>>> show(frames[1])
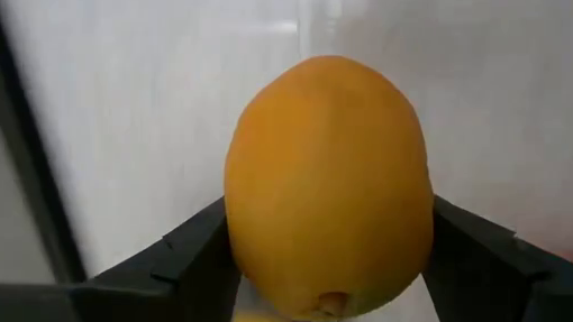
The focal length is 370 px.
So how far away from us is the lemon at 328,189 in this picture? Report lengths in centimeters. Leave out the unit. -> 7.7
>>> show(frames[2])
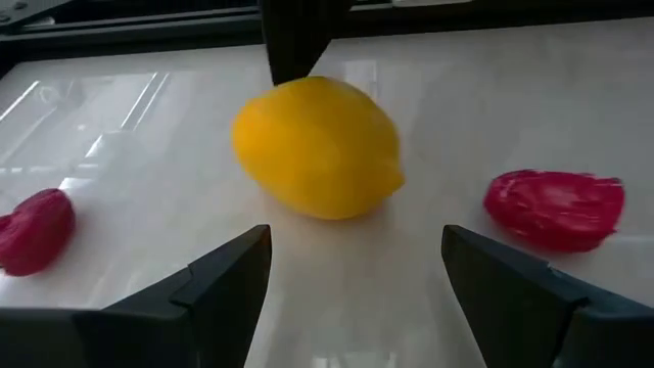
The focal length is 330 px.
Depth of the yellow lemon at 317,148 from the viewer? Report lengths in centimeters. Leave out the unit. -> 11.1
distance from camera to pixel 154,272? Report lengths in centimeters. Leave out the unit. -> 13.7
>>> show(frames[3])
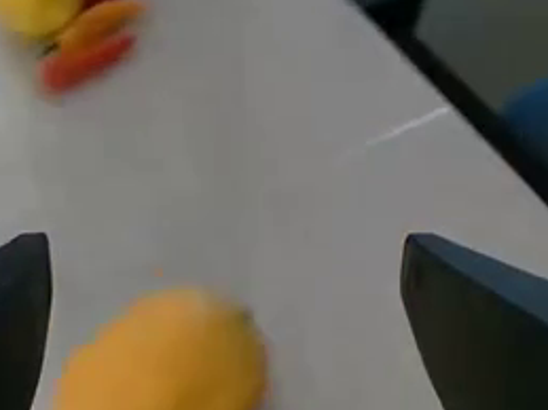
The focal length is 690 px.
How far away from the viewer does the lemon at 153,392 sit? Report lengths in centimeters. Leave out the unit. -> 21.1
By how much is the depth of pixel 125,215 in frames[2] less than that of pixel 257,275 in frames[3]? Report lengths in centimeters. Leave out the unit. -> 13.6
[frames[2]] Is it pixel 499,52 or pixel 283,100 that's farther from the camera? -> pixel 499,52
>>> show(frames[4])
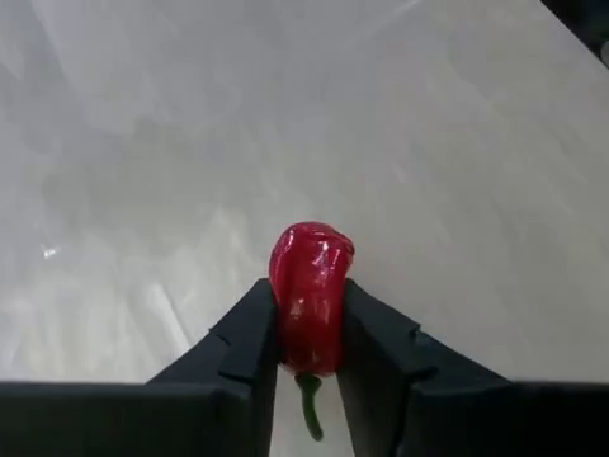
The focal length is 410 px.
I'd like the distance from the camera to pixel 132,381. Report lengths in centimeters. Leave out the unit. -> 15.4
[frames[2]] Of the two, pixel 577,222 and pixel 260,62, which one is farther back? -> pixel 260,62
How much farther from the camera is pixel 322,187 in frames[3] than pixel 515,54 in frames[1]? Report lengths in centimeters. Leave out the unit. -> 13.2
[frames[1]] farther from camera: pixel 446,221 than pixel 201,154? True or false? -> false
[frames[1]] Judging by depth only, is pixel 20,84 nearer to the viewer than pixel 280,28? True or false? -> false
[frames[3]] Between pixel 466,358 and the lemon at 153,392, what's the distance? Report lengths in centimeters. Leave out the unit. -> 13.5
